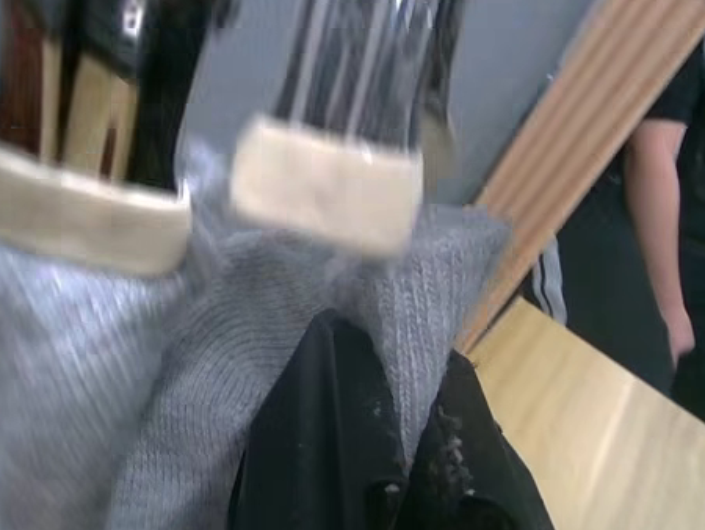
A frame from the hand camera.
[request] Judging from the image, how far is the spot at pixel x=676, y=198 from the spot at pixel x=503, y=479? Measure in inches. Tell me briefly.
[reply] roughly 38.9 inches
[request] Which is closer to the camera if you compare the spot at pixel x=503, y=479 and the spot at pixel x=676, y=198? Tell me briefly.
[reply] The nearer one is the spot at pixel x=503, y=479.
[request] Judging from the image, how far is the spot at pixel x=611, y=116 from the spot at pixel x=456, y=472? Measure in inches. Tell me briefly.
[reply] That's roughly 11.0 inches.
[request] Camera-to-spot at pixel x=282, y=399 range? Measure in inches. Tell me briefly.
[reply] Approximately 2.6 inches.
